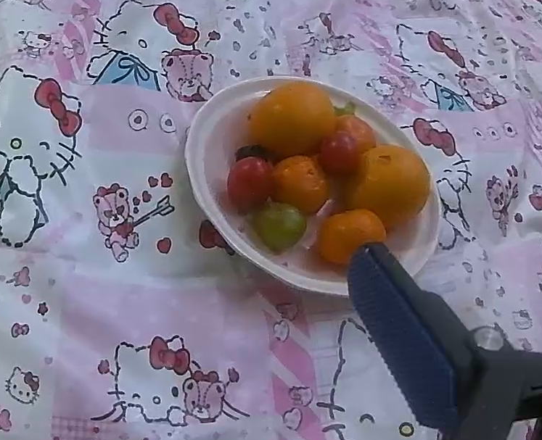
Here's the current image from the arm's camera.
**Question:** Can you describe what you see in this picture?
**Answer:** A white dish of orange, red and green fruit sits on a pink and white cartoon-print cloth, with part of a dark gripper at the lower right.

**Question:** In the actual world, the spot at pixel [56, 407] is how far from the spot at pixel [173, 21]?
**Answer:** 33.6 cm.

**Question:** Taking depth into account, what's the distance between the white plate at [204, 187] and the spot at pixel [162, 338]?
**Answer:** 9.9 cm.

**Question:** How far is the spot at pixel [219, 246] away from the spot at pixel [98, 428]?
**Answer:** 13.1 cm.

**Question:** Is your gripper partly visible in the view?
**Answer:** Yes, at the lower right.

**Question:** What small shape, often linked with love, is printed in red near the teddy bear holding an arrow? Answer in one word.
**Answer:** Hearts

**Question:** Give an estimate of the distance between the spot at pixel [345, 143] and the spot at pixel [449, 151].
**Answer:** 14.1 cm.

